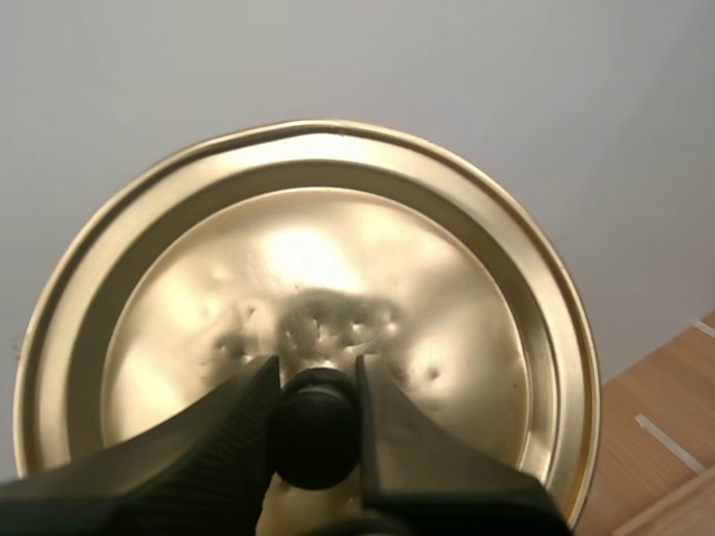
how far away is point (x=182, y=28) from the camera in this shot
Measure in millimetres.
approximately 235 mm
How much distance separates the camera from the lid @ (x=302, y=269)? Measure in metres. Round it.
approximately 0.14 m
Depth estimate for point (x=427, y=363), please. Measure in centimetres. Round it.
approximately 14 cm
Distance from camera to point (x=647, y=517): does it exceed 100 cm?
no
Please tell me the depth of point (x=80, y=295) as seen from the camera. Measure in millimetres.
approximately 133 mm
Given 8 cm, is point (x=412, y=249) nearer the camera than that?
no
